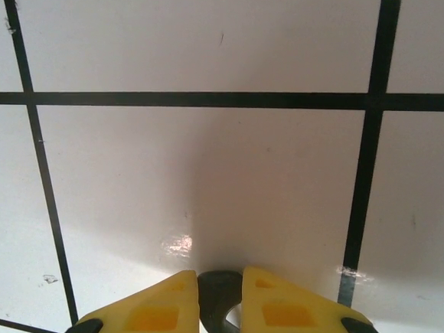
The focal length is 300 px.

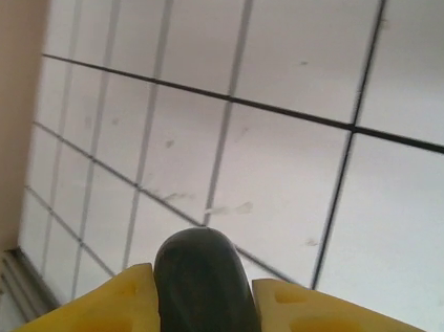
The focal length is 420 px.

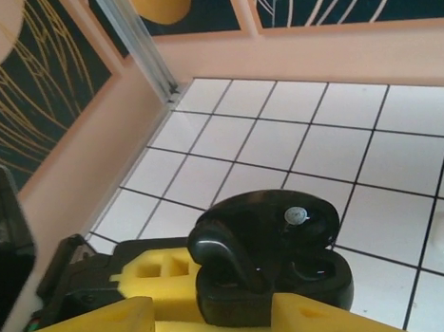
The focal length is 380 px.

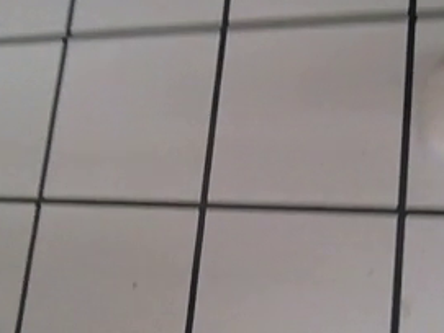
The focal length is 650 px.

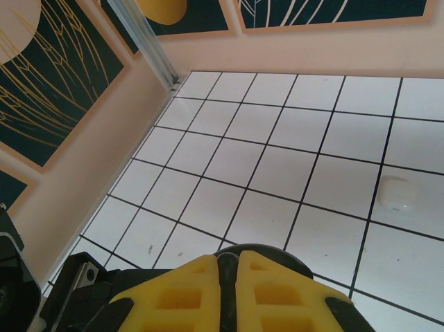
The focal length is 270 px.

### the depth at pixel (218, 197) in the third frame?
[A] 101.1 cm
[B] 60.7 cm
[B]

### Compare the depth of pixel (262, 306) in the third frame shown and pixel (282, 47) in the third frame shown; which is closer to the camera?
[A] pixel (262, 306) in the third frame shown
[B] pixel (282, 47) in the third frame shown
[A]

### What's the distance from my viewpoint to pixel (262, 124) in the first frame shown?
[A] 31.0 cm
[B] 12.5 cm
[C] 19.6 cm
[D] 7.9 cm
[D]

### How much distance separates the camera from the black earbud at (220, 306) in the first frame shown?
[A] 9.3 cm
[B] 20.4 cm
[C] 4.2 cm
[A]

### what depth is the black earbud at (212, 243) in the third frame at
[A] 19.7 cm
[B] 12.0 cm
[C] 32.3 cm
[B]

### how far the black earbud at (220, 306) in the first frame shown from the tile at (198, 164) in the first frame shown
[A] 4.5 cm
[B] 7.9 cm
[A]

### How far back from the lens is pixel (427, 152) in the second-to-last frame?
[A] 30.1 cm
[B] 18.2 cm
[A]

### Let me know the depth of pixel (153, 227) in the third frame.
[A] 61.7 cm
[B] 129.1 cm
[A]

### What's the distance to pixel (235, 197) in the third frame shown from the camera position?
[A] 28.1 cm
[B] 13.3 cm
[B]

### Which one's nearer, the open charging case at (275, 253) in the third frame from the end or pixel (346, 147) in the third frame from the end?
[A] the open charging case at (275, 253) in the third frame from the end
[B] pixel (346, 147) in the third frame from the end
[A]

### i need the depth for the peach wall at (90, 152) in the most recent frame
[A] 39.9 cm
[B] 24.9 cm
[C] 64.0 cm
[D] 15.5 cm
[C]

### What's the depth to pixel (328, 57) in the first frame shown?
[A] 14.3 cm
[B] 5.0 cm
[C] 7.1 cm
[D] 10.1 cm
[C]

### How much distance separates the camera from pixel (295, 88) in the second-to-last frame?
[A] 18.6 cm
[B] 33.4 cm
[B]

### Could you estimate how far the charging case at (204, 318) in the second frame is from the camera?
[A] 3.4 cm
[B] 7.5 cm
[B]

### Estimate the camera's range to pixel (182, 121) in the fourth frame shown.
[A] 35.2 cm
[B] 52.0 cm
[A]

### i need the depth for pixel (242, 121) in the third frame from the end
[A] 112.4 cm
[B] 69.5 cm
[B]

